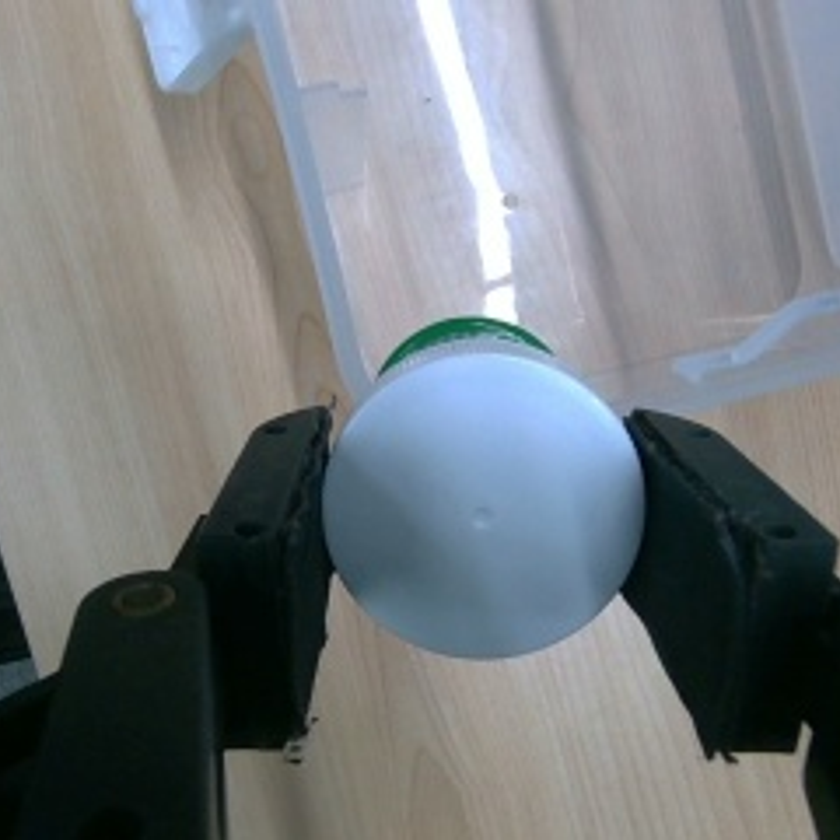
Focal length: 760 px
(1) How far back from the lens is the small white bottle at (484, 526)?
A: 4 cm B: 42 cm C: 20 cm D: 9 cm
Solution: D: 9 cm
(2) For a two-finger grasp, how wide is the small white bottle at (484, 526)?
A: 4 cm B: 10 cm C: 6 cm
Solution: A: 4 cm
